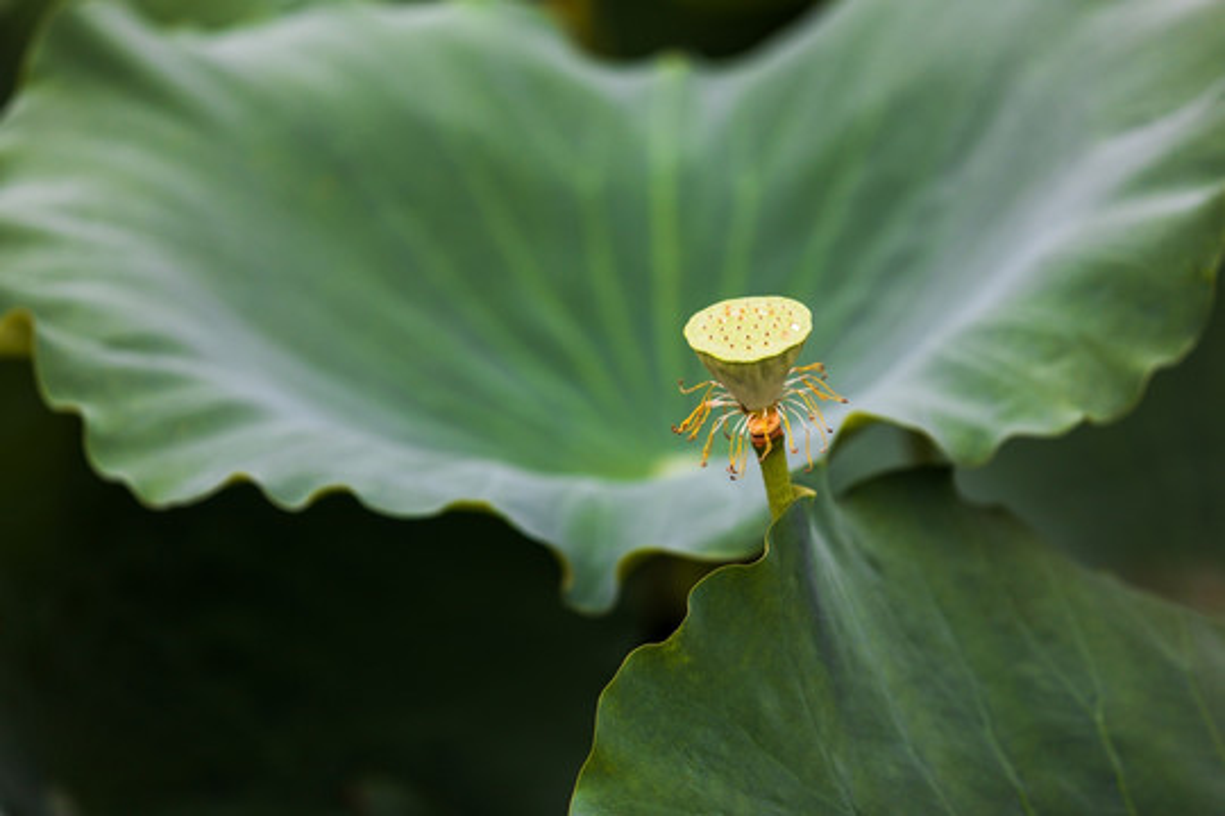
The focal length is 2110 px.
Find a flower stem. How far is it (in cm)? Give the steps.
Position in the image: (776, 479)
Edge pixels: (776, 443), (779, 515)
Size in the image = √((779 − 776)² + (515 − 443)²) = 72 px
Actual size ≈ 2.5 cm
Distance = focal length × actual size / size in the image = 2110 × 2.5 / 72 = 73.3 cm
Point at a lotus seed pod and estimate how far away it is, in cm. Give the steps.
Position in the image: (749, 345)
Edge pixels: (695, 352), (806, 338)
Size in the image = √((806 − 695)² + (352 − 338)²) = 112 px
Actual size ≈ 3.6 cm
Distance = focal length × actual size / size in the image = 2110 × 3.6 / 112 = 67.8 cm
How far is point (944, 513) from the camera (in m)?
0.837
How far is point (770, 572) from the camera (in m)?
0.725
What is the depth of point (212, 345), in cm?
94.7
